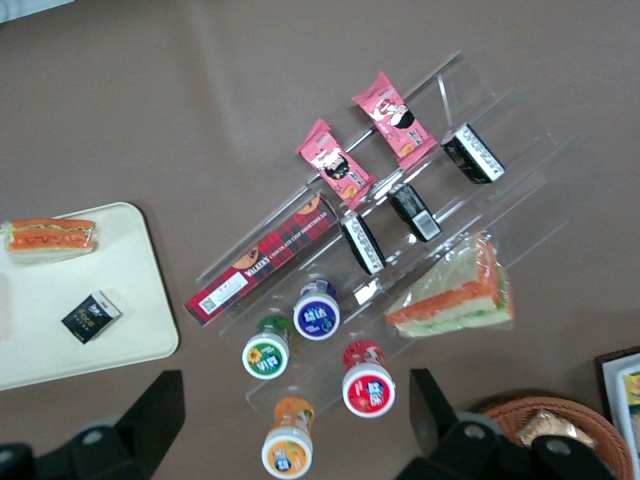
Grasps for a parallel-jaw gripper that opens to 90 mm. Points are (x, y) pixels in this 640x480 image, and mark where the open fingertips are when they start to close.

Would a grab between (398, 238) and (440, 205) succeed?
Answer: Yes

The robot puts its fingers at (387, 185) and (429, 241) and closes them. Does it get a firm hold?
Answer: No

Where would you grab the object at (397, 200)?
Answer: [[395, 223], [428, 199]]

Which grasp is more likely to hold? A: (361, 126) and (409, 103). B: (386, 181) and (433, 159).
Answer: A

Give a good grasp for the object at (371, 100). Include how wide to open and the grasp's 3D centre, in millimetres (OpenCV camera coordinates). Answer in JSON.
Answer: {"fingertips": [[372, 139], [411, 108]], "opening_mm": 68, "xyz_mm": [95, -165, 544]}

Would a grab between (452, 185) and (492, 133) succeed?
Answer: Yes

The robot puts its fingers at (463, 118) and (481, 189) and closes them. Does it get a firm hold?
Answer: Yes

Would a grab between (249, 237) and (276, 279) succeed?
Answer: Yes

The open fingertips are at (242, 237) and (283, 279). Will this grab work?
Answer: Yes

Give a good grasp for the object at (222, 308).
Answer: [[248, 240], [277, 276]]

